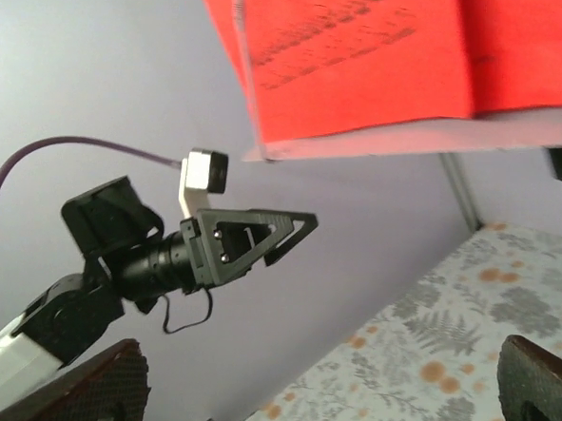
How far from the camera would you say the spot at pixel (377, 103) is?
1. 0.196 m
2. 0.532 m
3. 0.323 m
1.
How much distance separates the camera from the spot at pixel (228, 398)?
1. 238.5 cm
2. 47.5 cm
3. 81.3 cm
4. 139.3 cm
3.
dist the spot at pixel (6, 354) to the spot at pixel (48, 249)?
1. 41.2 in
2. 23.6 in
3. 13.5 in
3.
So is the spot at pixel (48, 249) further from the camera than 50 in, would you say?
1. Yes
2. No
2.
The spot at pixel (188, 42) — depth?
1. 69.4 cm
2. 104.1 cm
1.
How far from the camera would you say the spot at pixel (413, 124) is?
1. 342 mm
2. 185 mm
2.
